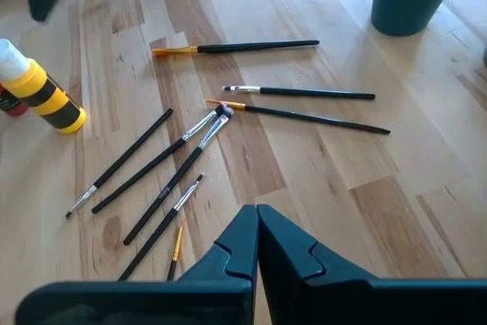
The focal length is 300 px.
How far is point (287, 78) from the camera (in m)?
0.297
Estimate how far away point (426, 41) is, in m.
0.289
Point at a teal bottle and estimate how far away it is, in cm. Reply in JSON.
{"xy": [401, 15], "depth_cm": 27.7}
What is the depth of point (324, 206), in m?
0.234
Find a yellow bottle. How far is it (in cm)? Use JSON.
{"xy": [25, 79], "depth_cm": 24.8}
